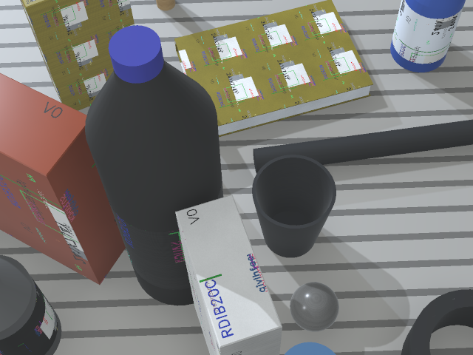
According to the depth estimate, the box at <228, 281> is 482 millimetres from the camera.
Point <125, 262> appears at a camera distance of 696 millimetres.
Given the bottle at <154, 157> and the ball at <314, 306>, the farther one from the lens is the ball.
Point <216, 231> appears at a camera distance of 499 millimetres.
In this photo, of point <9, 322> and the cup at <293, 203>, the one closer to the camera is point <9, 322>.
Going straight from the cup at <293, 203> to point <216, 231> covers 215 millimetres.
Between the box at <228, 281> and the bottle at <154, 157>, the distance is 94 millimetres.
